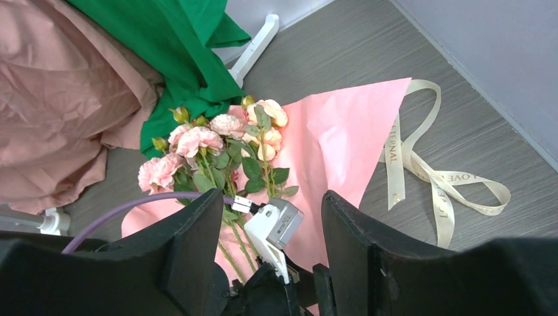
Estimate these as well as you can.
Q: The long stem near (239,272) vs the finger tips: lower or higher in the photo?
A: The long stem near (239,272) is lower in the photo.
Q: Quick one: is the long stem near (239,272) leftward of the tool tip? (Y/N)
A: Y
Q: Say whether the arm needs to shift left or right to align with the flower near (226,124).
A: Looks like left.
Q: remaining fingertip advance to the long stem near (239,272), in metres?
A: Something like 0.074 metres.
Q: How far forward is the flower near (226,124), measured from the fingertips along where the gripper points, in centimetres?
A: Roughly 29.2 centimetres ahead of the tips.
